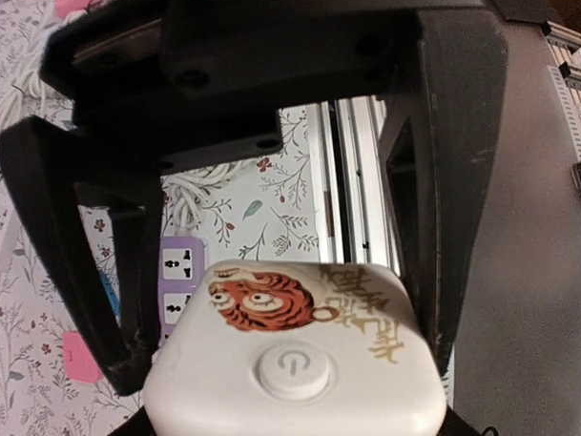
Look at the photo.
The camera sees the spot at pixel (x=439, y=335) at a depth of 6.3 centimeters.
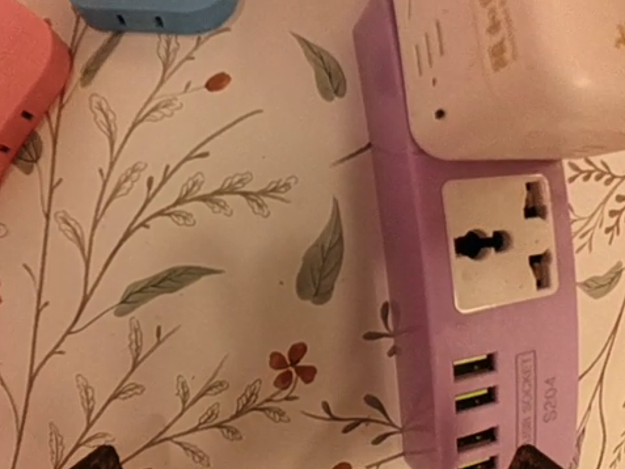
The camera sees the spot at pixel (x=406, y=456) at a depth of 13.2 centimeters.
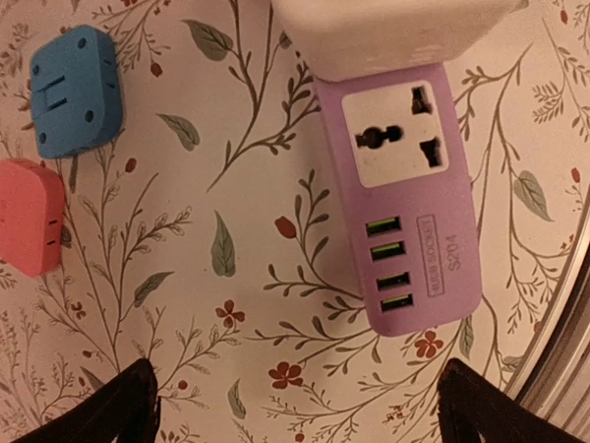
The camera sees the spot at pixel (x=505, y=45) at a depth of 12.6 centimeters.
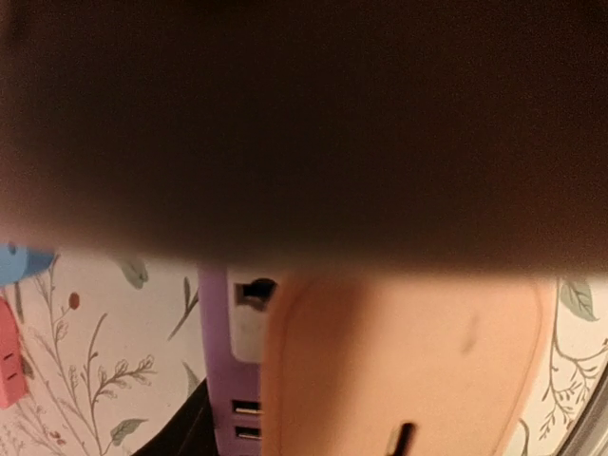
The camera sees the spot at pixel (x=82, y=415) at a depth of 11.3 centimeters.
